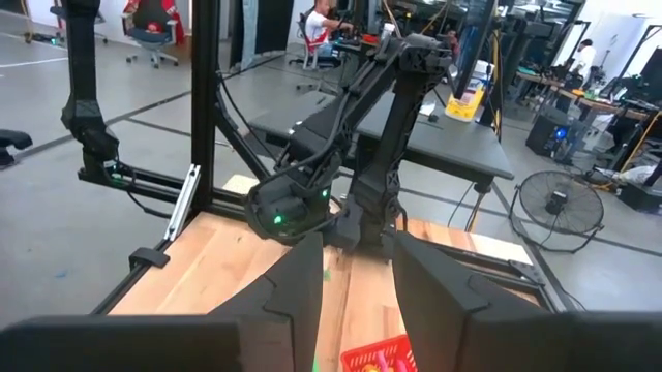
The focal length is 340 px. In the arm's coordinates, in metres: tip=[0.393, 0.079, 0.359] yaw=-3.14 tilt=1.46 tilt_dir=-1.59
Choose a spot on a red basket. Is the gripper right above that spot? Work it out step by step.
Red basket: at (359, 357)
Spot straight below the gripper: below the image
Error right in the image ≈ 0.096 m
Error up in the image ≈ 0.201 m
Image right, in the arm's axes = (cos(yaw), sin(yaw)) = (cos(-3.14), sin(-3.14)) = (-1.000, -0.002)
Image up, in the arm's axes = (-sin(yaw), cos(yaw)) = (0.002, -1.000)
Move = error right · image right + error up · image up = 0.096 · (-1.000, -0.002) + 0.201 · (0.002, -1.000) = (-0.096, -0.201) m
Goal = tip + move = (0.393, 0.079) + (-0.096, -0.201) = (0.297, -0.122) m
Distance to move = √((-0.096)² + (-0.201)²) = 0.223 m
Lined up (within 0.02 m)? 0.223 ≥ 0.02, so no
